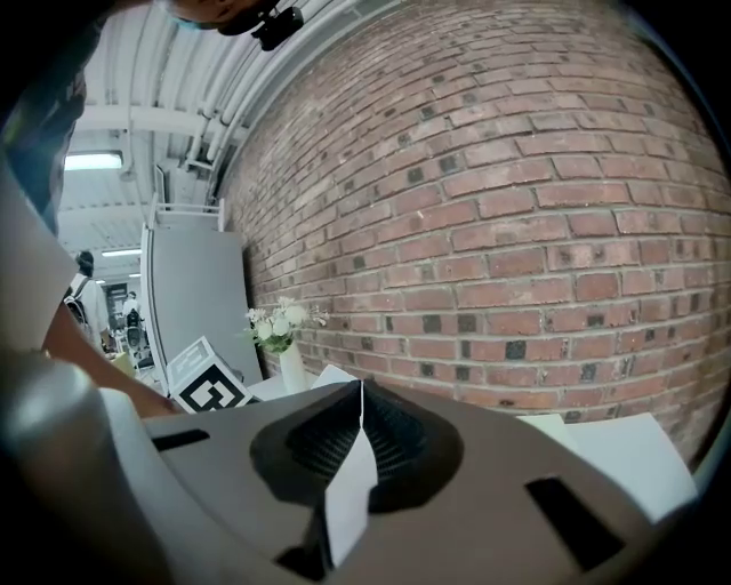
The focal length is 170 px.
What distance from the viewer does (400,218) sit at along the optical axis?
1.275ft

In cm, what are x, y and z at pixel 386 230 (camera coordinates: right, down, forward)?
(5.3, -16.0, 41.2)

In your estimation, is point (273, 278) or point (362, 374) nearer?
point (362, 374)

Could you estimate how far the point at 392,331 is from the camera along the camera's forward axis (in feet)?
1.44

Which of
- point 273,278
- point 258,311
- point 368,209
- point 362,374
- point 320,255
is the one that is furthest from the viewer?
point 273,278

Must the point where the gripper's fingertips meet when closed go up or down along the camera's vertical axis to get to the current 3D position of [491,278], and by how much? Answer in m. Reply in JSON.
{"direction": "up", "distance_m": 0.085}

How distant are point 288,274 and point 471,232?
662 mm

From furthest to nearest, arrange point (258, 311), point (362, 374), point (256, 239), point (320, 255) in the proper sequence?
point (256, 239)
point (320, 255)
point (362, 374)
point (258, 311)

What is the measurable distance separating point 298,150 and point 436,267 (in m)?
0.74

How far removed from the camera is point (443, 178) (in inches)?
12.49

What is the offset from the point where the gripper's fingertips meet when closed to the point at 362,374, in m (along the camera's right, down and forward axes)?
(-0.001, 0.197, 0.404)

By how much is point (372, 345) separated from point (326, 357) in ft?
0.74

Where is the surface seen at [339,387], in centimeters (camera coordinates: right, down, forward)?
(-1.6, 5.7, 9.7)

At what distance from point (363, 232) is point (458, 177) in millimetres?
266

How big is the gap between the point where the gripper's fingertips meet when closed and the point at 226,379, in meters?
0.14

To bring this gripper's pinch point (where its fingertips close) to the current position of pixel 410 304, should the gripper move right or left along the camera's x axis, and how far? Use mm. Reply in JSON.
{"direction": "right", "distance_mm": 115}

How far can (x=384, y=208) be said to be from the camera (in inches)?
16.08

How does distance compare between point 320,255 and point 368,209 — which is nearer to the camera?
point 368,209

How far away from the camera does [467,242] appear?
312mm

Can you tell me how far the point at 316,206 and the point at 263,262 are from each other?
484 mm

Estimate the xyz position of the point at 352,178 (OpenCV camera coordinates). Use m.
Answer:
(-0.038, -0.341, 0.451)

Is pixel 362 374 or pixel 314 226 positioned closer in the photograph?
pixel 362 374

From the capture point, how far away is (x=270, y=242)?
76.3cm

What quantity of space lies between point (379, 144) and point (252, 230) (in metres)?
0.86

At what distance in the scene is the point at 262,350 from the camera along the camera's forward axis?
0.95 meters

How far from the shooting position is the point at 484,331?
0.31m

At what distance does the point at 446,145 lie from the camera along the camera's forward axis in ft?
0.97
